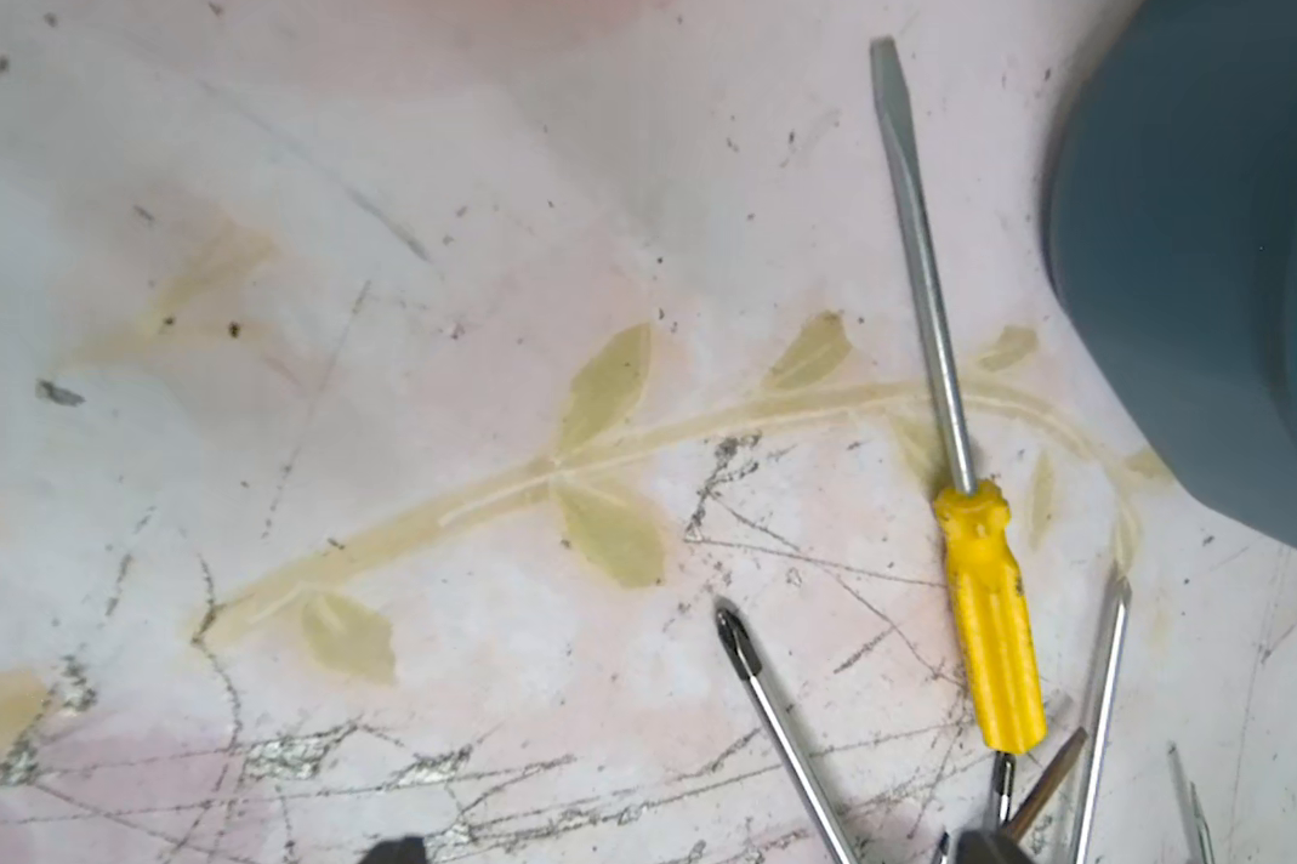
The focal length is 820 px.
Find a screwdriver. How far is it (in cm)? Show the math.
Pixel: (985, 574)
Edges: (883, 37), (1017, 754)
Apparent size = sqrt((1017 - 883)^2 + (754 - 37)^2) = 729 px
True size: about 16.0 cm
Distance from the camera = focal length * true size / apparent size = 820 * 16.0 / 729 = 18.0 cm
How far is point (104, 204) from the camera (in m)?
0.110
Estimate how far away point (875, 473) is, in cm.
18.5
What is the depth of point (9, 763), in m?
0.121
